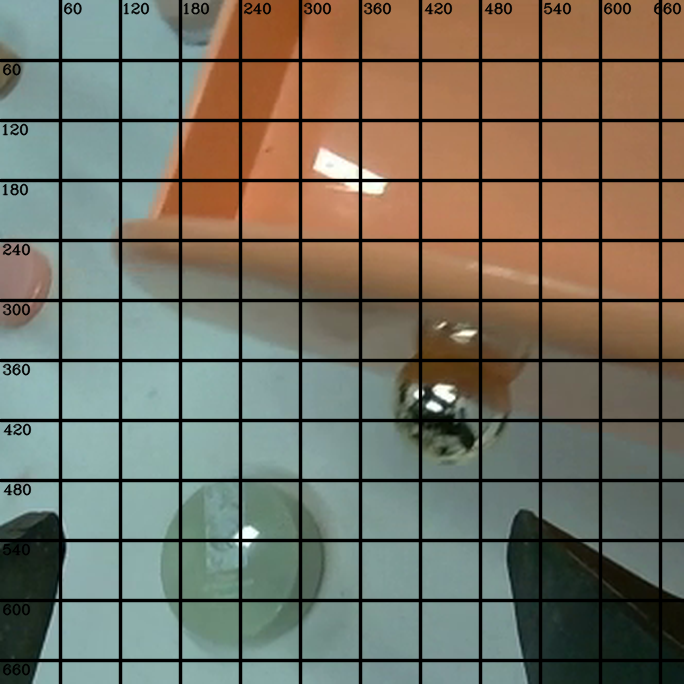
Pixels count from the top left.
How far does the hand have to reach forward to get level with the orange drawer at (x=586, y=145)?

85 mm.

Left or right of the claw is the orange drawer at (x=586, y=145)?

Right.

